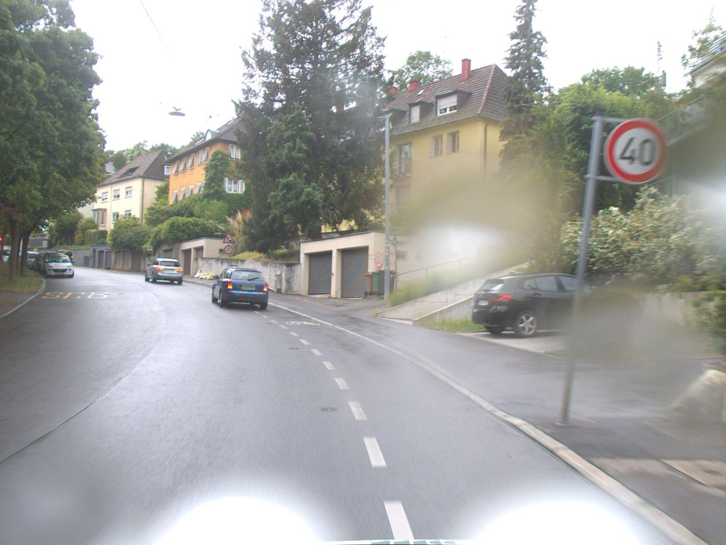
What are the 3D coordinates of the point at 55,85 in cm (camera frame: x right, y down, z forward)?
(-801, -464, 1939)

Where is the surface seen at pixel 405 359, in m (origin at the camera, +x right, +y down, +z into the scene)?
(0.77, 1.51, 13.24)

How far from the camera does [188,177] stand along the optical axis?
80.6 meters

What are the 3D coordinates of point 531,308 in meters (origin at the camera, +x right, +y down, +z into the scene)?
(3.98, 0.82, 17.20)

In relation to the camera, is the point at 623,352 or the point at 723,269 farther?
the point at 623,352

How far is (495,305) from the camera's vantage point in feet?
55.8

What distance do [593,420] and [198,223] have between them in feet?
206

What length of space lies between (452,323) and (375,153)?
28.2 meters

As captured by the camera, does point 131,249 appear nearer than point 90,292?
No

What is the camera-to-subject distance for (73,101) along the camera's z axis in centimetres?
1928

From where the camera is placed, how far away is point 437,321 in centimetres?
2213

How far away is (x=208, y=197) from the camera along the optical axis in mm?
73424

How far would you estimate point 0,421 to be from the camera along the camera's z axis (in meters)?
7.61

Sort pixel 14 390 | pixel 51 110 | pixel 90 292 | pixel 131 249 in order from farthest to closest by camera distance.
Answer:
pixel 131 249 → pixel 90 292 → pixel 51 110 → pixel 14 390

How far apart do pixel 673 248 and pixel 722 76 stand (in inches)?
401

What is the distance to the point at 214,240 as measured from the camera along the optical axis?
61426 millimetres

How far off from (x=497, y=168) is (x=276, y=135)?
47.0 ft

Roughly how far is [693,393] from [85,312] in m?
19.5

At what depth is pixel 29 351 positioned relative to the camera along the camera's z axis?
13.5m

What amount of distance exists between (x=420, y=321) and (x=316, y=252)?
1698 centimetres

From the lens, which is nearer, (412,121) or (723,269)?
(723,269)

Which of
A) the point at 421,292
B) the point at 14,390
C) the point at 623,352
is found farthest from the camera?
the point at 421,292

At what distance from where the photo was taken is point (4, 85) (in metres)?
13.0
